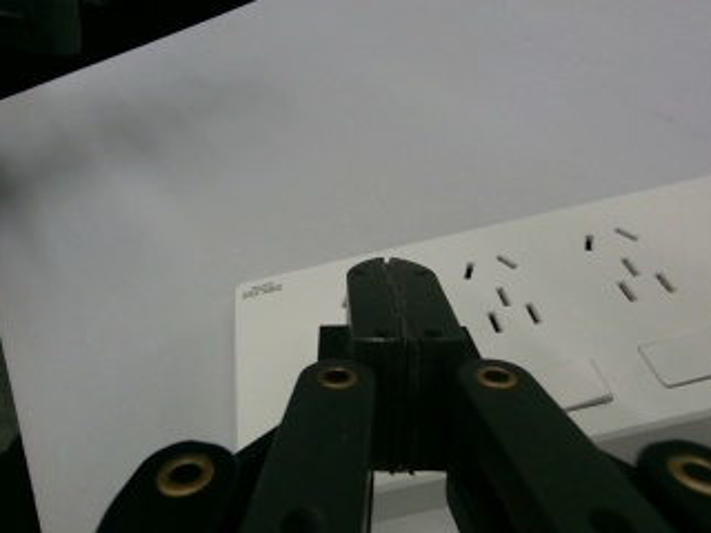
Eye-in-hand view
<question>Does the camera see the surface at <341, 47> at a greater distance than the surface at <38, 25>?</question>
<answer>yes</answer>
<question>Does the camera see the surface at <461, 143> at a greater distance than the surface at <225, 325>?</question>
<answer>yes</answer>
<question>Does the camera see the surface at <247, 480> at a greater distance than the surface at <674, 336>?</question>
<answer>no</answer>
